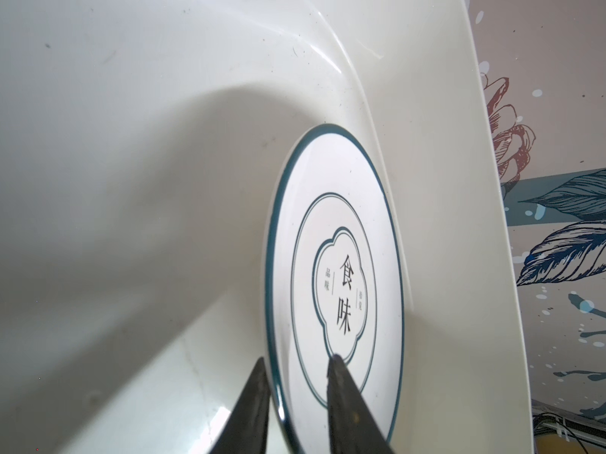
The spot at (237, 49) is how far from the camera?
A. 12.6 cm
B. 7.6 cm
A
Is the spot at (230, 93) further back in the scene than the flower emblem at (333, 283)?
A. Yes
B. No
B
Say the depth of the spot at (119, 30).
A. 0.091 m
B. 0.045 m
A
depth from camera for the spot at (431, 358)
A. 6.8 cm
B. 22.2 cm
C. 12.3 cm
B
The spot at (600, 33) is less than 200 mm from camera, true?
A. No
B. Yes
A
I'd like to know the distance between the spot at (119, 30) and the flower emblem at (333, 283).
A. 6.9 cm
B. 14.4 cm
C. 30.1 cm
B
